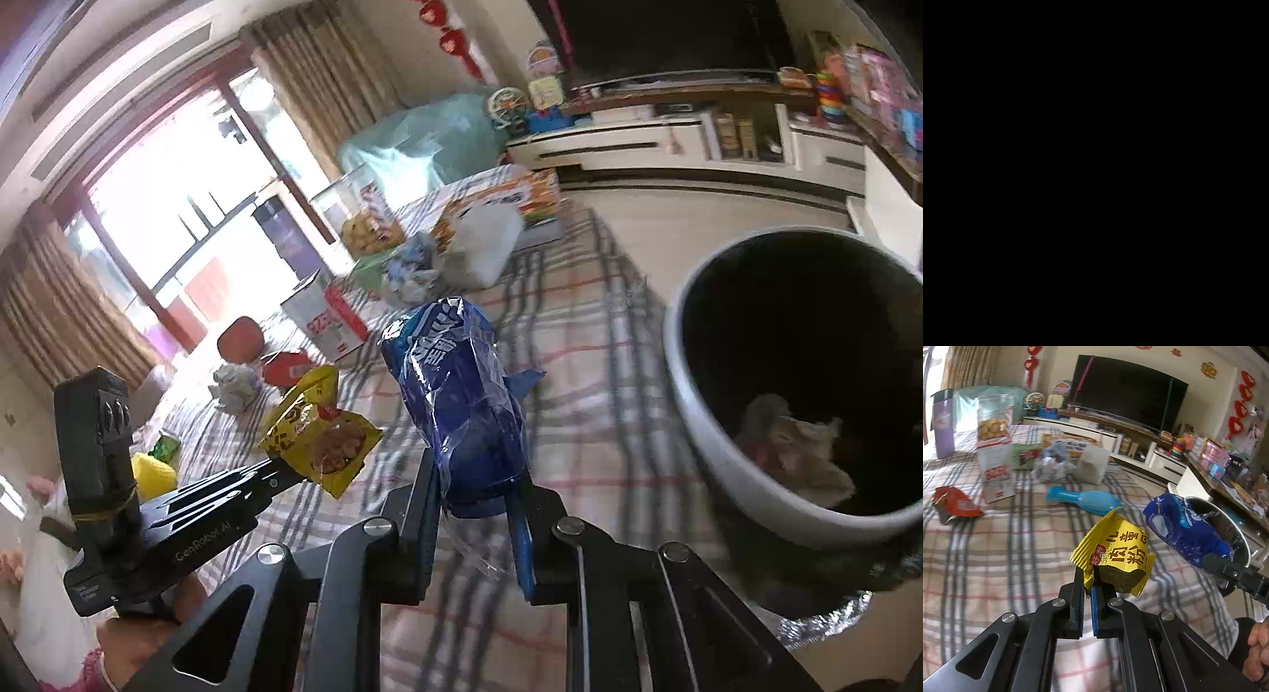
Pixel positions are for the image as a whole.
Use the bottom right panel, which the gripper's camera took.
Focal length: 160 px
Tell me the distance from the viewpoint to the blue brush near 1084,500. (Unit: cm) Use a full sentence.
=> The z-distance from the camera to the blue brush near 1084,500 is 22.4 centimetres.
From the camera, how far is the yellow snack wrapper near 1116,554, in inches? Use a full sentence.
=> Looking through the camera, the yellow snack wrapper near 1116,554 is about 3.9 inches away.
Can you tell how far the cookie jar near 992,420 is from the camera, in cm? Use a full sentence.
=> The cookie jar near 992,420 appears at a camera distance of 27.2 centimetres.
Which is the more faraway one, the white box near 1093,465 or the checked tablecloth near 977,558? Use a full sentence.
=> Comparing how far the white box near 1093,465 and the checked tablecloth near 977,558 are from the camera, the farther is the white box.
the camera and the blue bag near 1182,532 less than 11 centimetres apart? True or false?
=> False.
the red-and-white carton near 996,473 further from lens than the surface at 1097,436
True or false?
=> False.
